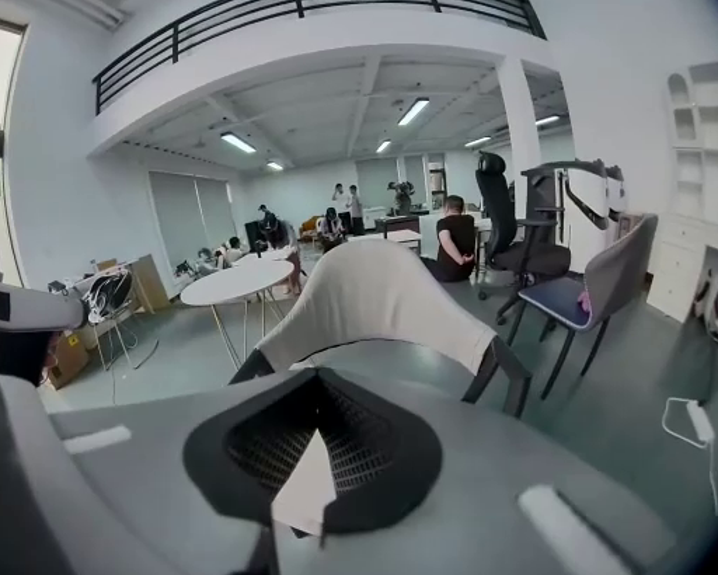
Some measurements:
Which is the more faraway one, the surface at [354, 178] or the chair near [372, 298]?
The surface at [354, 178].
Tell me which of the surface at [466, 272] and the surface at [215, 355] sits nearer to the lens.
The surface at [215, 355].
between the surface at [161, 274] and the surface at [425, 363] which is further from camera
The surface at [161, 274].
what is distance of the surface at [347, 338] to the camera
0.57 metres.
How far away does the surface at [401, 176] sit from the point where this was shot?
4.99 metres.
Length of the straight line joining the chair near [372, 298] and the surface at [347, 338]?
0.13 metres.
how far is the surface at [425, 363] from the surface at [354, 178] in real life
4.91 metres.
